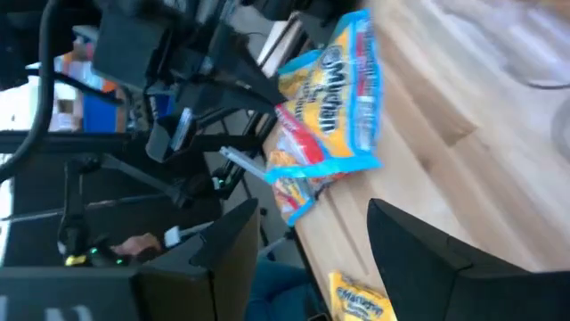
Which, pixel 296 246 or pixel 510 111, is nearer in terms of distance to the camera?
pixel 510 111

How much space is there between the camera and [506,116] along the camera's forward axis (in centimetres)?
30.9

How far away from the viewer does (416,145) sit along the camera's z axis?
397 mm

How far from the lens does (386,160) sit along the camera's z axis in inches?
17.27

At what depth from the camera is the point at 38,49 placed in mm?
192

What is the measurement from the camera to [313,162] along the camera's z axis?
0.230 m

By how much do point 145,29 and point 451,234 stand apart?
0.390 meters

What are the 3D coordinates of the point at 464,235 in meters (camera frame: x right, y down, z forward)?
(0.215, 0.090, 0.350)

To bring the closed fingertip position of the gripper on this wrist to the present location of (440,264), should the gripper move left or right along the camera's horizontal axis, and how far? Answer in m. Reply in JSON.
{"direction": "right", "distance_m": 0.024}

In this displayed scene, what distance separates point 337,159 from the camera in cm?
21.5

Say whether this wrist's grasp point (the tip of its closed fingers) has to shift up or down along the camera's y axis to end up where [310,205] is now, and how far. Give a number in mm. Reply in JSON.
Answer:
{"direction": "down", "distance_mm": 65}

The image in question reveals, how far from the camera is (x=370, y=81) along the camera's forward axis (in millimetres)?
221

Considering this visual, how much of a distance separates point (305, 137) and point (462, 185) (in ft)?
0.782

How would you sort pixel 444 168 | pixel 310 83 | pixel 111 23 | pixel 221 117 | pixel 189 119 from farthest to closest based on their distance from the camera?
pixel 221 117 > pixel 444 168 > pixel 189 119 > pixel 310 83 > pixel 111 23

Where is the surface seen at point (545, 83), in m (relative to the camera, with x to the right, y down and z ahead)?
(0.254, -0.078, 0.282)

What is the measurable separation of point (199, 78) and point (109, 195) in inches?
98.50

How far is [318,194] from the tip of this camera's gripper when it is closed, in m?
0.457

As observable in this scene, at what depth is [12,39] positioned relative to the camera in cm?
17.9

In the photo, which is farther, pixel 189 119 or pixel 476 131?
pixel 476 131

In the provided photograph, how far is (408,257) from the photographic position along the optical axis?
78mm

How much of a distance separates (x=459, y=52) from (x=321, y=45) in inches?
9.04

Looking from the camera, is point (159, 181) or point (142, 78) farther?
point (159, 181)

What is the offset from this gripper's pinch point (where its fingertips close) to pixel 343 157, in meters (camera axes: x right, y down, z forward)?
(0.029, -0.022, 0.101)

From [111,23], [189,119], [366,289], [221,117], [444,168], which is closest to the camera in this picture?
[111,23]

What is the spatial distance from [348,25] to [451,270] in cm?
21.7

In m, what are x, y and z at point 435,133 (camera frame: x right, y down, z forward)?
(0.190, -0.038, 0.374)

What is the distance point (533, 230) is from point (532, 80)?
0.504 ft
